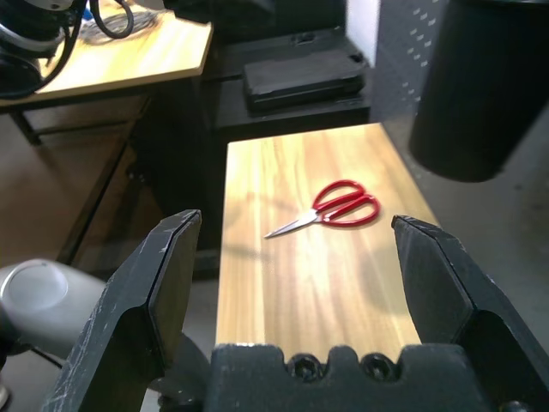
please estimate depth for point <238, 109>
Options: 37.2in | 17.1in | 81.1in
37.2in
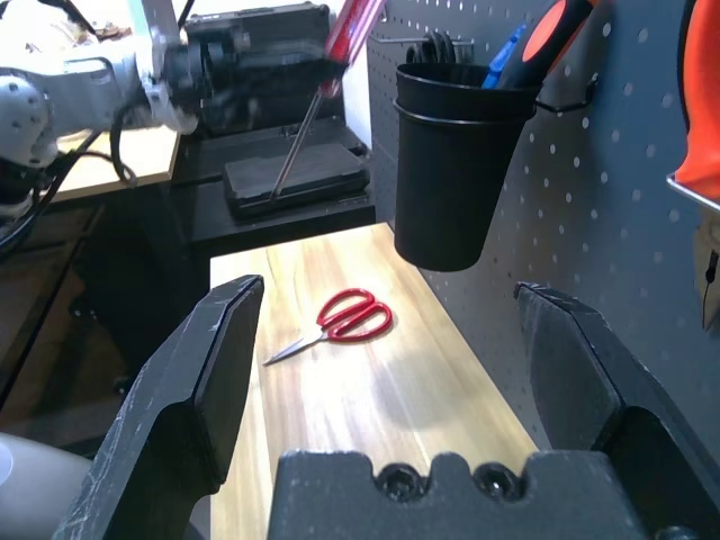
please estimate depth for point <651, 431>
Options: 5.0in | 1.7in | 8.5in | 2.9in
2.9in
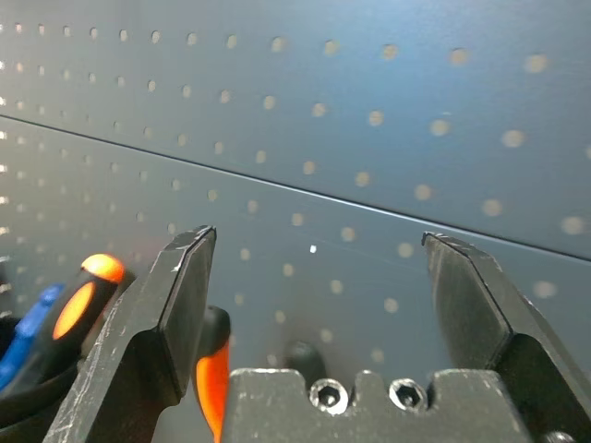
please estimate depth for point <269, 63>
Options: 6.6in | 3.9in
6.6in
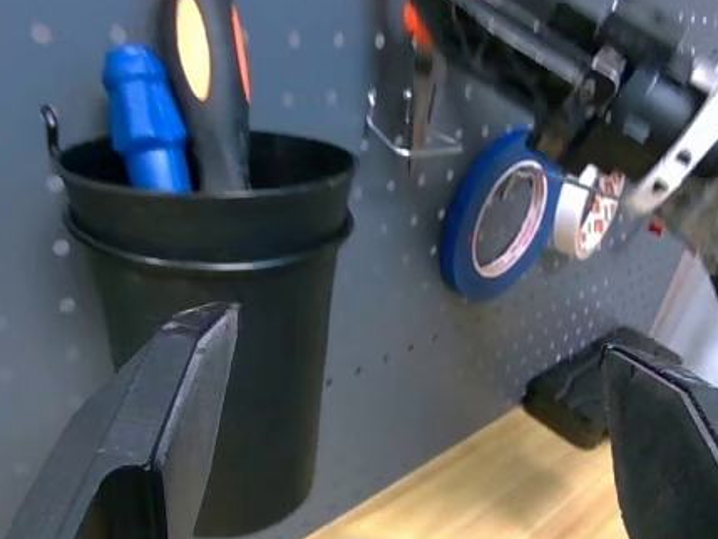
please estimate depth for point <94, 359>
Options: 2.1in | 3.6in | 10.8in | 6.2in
10.8in
